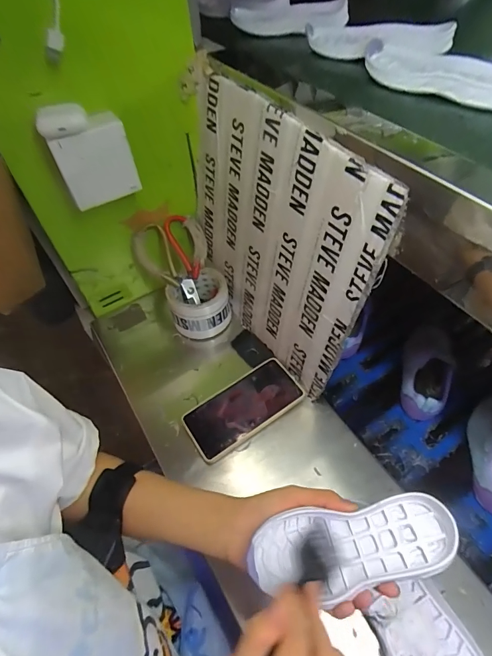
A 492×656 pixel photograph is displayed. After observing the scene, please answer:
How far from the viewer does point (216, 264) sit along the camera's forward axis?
62.2cm

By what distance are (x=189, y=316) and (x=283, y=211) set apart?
227 mm

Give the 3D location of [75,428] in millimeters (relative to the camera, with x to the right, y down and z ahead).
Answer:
(-165, 97, 360)

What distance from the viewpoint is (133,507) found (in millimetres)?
364

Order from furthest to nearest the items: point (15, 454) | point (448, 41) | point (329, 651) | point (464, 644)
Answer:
point (448, 41) → point (464, 644) → point (15, 454) → point (329, 651)

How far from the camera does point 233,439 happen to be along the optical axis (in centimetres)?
49.5

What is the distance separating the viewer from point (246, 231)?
1.703ft

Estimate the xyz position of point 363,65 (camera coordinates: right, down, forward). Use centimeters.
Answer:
(14.0, -31.6, 44.5)

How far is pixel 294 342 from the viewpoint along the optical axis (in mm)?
518

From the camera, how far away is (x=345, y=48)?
47.5 cm

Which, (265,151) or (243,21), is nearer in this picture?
(265,151)

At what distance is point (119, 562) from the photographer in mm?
343

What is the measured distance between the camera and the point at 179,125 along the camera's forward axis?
521 mm

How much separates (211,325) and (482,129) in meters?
0.420

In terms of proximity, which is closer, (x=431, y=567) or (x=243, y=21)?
(x=431, y=567)

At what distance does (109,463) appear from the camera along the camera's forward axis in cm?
38.8

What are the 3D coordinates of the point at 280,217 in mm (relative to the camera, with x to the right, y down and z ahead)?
(41, -132, 442)

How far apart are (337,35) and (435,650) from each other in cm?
72.9

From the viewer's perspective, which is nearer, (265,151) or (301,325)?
(265,151)

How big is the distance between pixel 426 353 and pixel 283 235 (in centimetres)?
28.8

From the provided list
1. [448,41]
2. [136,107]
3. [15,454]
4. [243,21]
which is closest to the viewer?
[15,454]

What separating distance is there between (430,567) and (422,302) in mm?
492

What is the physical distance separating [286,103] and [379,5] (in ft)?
1.804
